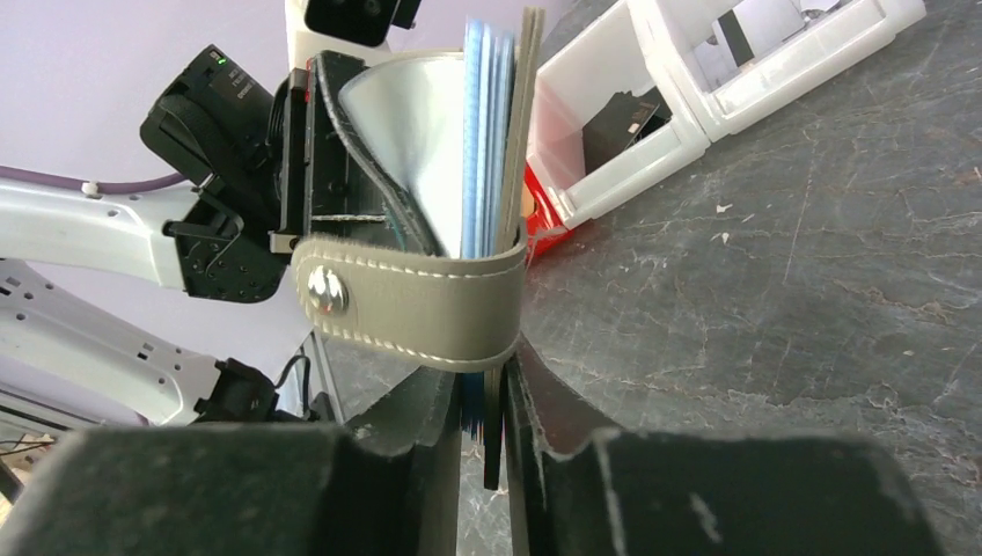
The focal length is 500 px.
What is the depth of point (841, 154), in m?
0.286
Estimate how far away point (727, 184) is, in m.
0.336
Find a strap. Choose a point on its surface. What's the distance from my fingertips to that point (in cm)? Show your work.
Where the fingertips would meet: at (483, 336), depth ≈ 15.0 cm
Strap: at (417, 306), depth ≈ 9.5 cm
Ahead = object depth − fingertip depth = 9.5 − 15.0 = -5.5 cm
Right of the fingertips ≈ -1.2 cm
Down from the fingertips ≈ -1.2 cm
Straight-line distance = √(ahead² + right² + down²) = √((-5.5)² + (-1.2)² + (-1.2)²) = 5.8 cm
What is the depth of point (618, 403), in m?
0.306
